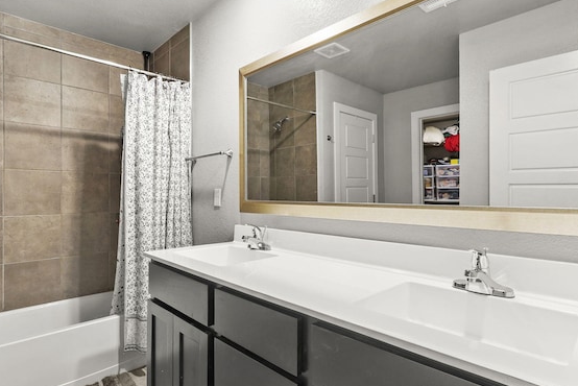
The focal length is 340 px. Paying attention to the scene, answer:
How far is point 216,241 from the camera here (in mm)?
2231

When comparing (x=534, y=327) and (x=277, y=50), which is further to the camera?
(x=277, y=50)

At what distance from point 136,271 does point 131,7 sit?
5.61 ft

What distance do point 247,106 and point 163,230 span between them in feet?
3.19

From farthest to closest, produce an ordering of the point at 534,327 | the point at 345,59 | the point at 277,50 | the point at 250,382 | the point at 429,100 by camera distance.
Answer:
the point at 277,50, the point at 345,59, the point at 429,100, the point at 250,382, the point at 534,327

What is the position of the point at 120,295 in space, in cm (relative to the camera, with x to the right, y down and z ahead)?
(-107, 66, 218)

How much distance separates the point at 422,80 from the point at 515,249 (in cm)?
64

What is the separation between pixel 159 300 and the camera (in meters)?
1.53

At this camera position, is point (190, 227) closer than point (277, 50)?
No

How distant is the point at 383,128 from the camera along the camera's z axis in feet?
4.33

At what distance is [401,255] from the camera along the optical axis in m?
1.22

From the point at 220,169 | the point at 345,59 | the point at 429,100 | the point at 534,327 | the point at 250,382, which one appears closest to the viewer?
the point at 534,327

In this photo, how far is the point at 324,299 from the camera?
897 mm

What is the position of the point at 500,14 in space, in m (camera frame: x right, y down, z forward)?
(0.64, -0.54, 1.03)

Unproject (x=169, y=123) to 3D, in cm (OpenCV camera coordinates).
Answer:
(-80, -46, 231)

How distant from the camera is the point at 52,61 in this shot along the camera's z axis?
251cm

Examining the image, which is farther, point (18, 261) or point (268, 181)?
point (18, 261)

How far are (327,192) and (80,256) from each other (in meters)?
2.13

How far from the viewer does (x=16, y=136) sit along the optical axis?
7.77 ft

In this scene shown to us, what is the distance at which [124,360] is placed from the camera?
2.13 meters

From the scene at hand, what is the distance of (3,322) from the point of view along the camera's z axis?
2.19 meters

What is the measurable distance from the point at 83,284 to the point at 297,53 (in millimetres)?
2350

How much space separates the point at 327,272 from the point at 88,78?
250cm
